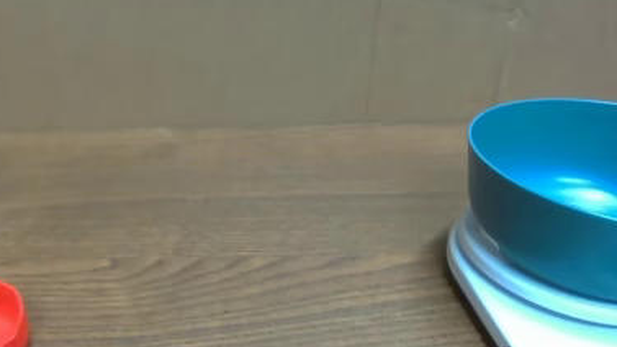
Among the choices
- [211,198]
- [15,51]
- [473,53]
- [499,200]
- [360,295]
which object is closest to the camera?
[499,200]

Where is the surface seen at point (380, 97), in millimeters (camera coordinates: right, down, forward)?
(77, -84, 620)

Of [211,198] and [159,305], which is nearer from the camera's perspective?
[159,305]

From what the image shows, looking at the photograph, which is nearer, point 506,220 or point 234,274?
point 506,220

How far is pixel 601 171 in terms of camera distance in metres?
0.41

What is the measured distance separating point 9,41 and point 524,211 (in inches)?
19.86

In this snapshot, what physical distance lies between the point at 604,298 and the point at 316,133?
0.33m

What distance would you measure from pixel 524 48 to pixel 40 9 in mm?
514

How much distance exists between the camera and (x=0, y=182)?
458 mm

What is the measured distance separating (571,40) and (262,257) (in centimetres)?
44.4

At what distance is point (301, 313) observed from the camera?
33.8cm

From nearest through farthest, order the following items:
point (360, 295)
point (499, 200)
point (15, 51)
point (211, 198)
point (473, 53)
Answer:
point (499, 200) → point (360, 295) → point (211, 198) → point (15, 51) → point (473, 53)

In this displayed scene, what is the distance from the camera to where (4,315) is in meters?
0.29

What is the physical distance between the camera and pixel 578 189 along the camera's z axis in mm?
411

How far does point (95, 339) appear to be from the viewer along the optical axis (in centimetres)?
30.3

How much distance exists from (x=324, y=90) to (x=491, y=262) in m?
0.31

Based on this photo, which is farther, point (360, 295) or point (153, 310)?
point (360, 295)

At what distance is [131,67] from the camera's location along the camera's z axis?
0.56m

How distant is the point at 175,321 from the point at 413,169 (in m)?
0.28

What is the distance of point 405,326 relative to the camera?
335mm

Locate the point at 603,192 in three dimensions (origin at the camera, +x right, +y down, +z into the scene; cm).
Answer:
(20.5, 1.4, 40.9)

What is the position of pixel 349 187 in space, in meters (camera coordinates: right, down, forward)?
(0.034, 0.013, 0.484)

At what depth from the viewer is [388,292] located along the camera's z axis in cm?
36.3
